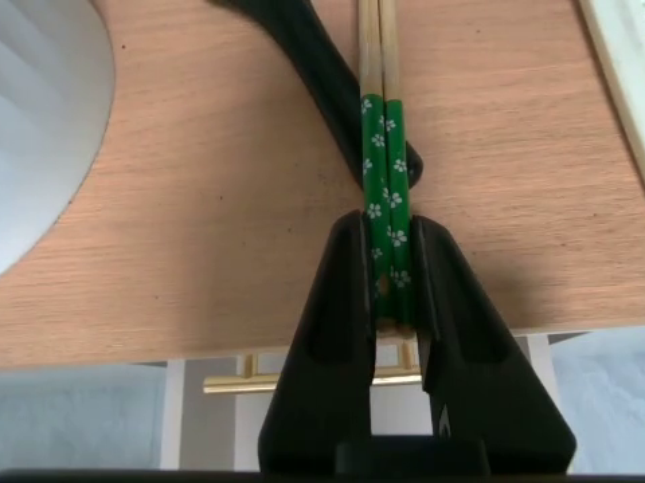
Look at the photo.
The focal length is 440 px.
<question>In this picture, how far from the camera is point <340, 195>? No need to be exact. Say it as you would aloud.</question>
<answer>Sixteen centimetres.</answer>
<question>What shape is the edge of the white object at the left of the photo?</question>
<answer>curved, like part of a circle</answer>
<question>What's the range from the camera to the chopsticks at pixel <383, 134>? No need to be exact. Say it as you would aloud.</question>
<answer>Fourteen centimetres.</answer>
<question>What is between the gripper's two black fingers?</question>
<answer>a pair of chopsticks</answer>
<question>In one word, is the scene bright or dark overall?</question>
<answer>bright</answer>
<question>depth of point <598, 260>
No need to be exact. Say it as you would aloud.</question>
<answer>Fourteen centimetres.</answer>
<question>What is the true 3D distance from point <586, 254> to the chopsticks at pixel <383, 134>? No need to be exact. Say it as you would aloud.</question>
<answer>Eight centimetres.</answer>
